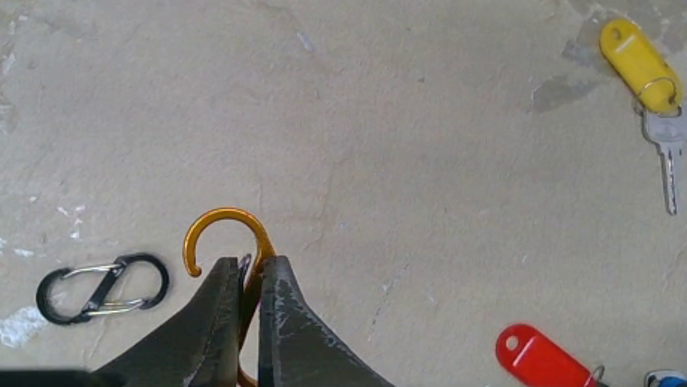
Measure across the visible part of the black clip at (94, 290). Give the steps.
Real size ≈ 5.1 cm
Edge pixels: (36, 303), (168, 275)
Size in pixels = √((168 - 36)² + (303 - 275)²) = 135 px
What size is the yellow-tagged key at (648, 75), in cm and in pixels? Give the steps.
Real size ≈ 5.0 cm
Edge pixels: (607, 24), (676, 110)
Size in pixels = √((676 - 607)² + (110 - 24)²) = 110 px
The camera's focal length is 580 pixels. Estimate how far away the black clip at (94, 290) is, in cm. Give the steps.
Distance = focal length · real size / size in pixels = 580 · 5.1 / 135 = 21.9 cm
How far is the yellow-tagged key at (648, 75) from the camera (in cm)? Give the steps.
Distance = focal length · real size / size in pixels = 580 · 5.0 / 110 = 26.4 cm
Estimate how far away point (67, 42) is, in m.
0.235
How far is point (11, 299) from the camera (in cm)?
22.6
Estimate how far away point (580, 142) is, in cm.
26.1
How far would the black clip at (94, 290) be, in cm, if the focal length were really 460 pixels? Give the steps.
Distance = focal length · real size / size in pixels = 460 · 5.1 / 135 = 17.4 cm
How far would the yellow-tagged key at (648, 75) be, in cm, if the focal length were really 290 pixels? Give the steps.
Distance = focal length · real size / size in pixels = 290 · 5.0 / 110 = 13.2 cm
